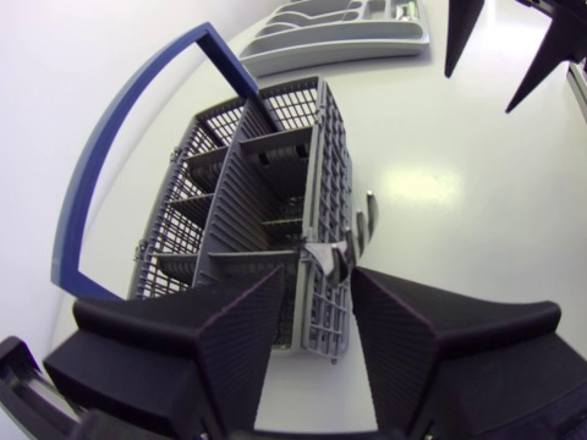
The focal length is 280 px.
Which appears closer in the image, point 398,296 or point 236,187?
point 398,296

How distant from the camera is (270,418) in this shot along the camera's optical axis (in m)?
0.213

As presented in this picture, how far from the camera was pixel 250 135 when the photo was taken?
9.43 inches

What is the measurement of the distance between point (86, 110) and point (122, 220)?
29.2 cm

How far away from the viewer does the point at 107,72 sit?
0.490 m

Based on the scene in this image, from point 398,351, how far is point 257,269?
13.5 cm

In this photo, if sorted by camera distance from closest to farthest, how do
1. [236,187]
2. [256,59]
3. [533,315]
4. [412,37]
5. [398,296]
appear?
[533,315], [398,296], [236,187], [412,37], [256,59]

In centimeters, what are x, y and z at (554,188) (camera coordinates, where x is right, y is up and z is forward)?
(26.5, 2.6, 18.8)

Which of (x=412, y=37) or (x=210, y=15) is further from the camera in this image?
(x=210, y=15)

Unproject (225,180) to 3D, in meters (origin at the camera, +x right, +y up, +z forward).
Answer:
(-0.052, 0.030, 0.205)

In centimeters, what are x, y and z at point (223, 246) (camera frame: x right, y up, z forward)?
(-5.2, -2.0, 19.9)

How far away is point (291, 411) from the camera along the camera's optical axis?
0.691ft

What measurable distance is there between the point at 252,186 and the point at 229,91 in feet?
1.242

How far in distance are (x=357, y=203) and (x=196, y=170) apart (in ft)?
0.551

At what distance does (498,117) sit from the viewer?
0.818 ft

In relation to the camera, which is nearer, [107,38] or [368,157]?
[368,157]

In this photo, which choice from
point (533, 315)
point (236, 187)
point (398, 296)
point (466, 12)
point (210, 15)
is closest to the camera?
point (533, 315)

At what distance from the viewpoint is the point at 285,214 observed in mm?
281

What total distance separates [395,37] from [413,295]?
0.487 metres

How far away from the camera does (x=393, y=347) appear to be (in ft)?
0.203

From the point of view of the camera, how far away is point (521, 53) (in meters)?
0.271

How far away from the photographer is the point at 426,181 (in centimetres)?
25.9

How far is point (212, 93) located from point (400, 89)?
16.05 inches
